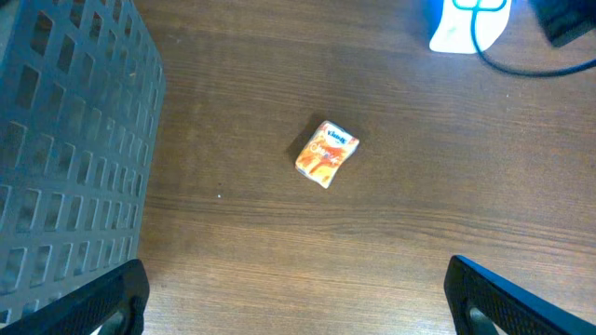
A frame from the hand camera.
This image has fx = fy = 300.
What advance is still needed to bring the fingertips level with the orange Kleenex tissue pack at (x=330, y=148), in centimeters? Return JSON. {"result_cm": 30}
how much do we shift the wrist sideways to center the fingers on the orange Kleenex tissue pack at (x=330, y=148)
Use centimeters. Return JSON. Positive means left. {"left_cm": -4}
